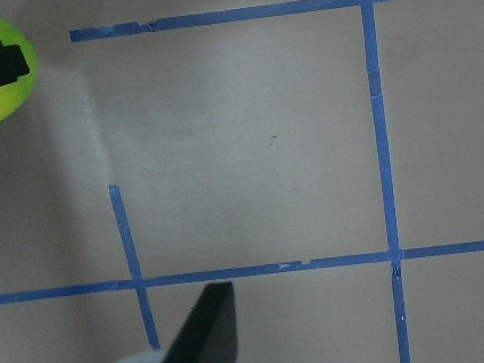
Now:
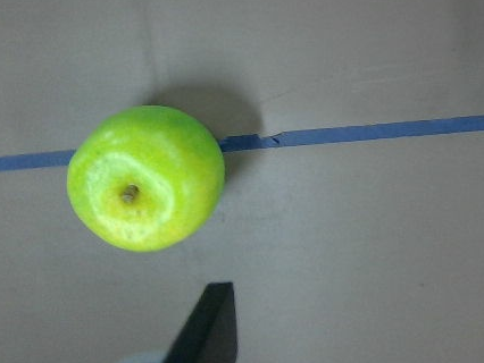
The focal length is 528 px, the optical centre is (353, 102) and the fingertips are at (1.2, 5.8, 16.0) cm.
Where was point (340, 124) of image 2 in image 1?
[200, 11]
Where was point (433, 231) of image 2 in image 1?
[279, 94]
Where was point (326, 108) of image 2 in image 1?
out of view
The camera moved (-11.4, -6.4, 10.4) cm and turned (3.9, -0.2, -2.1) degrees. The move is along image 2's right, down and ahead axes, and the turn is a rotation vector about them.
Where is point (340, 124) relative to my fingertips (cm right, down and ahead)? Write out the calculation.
Same point in image 1: (200, 11)
Lens distortion: small
With the camera's turn undone = (200, 11) rotated by (-3.9, 0.2, 2.1) degrees = (206, 42)
Disparity in x = 206 - 340 = -134 px
Pixels from centre = 206 - 353 = -147 px
Depth = (focal length * move right - pixels from centre * move ahead) / disparity = (528 * (-11.4) - (-147) * 10.4) / (-134) = (-6019.2 - (-1528.8)) / (-134) = -4490.4 / (-134) = 33.5 cm
Right of the camera = (x - centre x) * depth / focal length = (340 - 353) * 33.5 / 528 = -0.8 cm
Down from the camera = (y - centre y) * depth / focal length = (124 - 102) * 33.5 / 528 = 1.4 cm
Offset = (right, down, depth) - fingertips = (-0.8, 1.4, 33.5) - (1.2, 5.8, 16.0) = (-2.0, -4.4, 17.5) cm
If I closed now, would that point be between the fingertips? no
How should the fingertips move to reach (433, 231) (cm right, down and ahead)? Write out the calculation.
Same point in image 1: (279, 94)
Lens distortion: small
With the camera's turn undone = (279, 94) rotated by (-3.9, 0.2, 2.1) degrees = (280, 127)
Disparity in x = 280 - 433 = -153 px
Pixels from centre = 280 - 353 = -73 px
Depth = (focal length * move right - pixels from centre * move ahead) / disparity = (528 * (-11.4) - (-73) * 10.4) / (-153) = (-6019.2 - (-759.2)) / (-153) = -5260 / (-153) = 34.4 cm
Right of the camera = (x - centre x) * depth / focal length = (433 - 353) * 34.4 / 528 = 5.2 cm
Down from the camera = (y - centre y) * depth / focal length = (231 - 102) * 34.4 / 528 = 8.4 cm
Offset = (right, down, depth) - fingertips = (5.2, 8.4, 34.4) - (1.2, 5.8, 16.0) = (4.0, 2.6, 18.4) cm
If I closed now, would that point be between the fingertips? no
